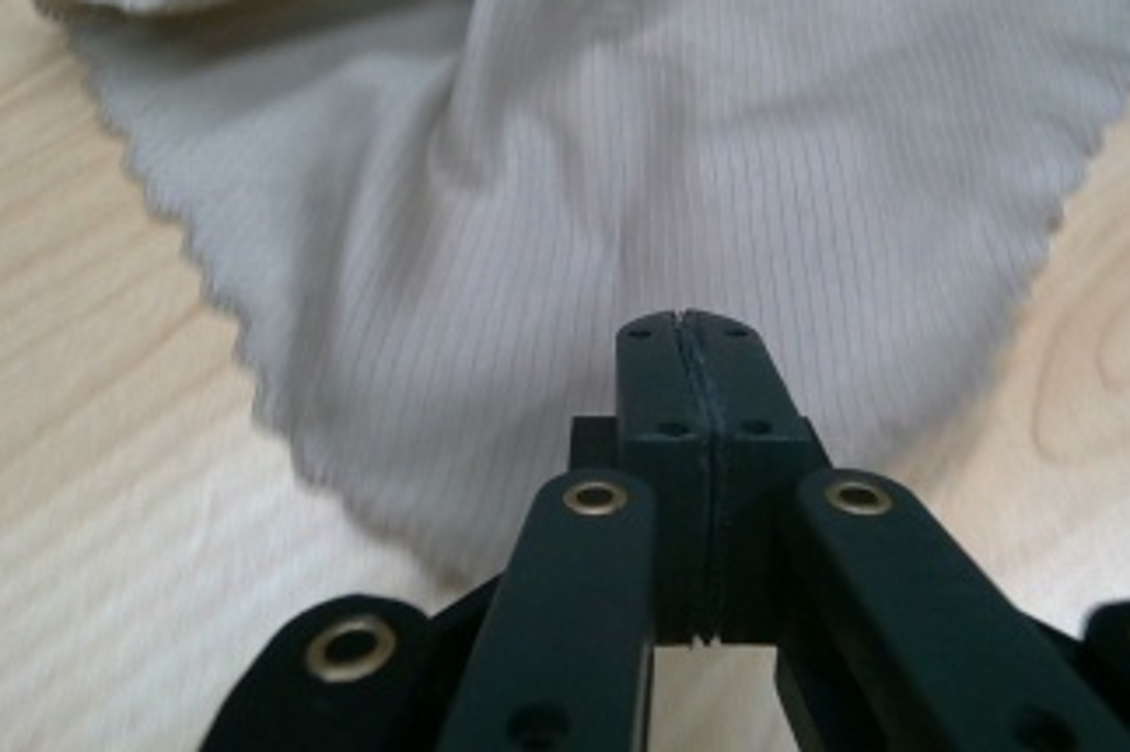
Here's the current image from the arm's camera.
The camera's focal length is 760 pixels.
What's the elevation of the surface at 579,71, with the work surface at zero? About 0.000 m.
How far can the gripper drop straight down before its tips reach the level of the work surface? About 0.025 m.
